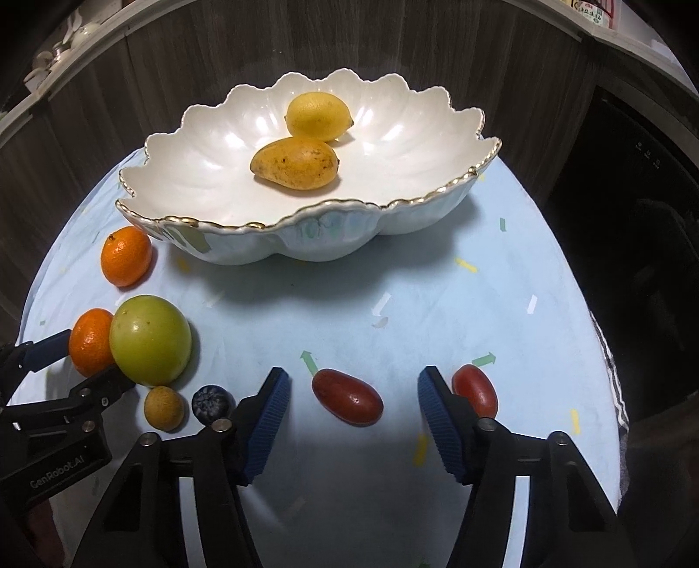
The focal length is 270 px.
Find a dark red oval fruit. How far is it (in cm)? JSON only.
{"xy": [347, 396], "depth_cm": 10.9}
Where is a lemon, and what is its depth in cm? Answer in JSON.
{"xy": [318, 116], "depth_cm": 19.7}
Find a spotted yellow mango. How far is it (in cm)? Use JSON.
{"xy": [295, 163], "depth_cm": 16.6}
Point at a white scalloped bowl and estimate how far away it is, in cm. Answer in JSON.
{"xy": [306, 238], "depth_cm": 10.2}
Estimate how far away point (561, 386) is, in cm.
11.4
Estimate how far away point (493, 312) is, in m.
0.142
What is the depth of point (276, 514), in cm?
9.0
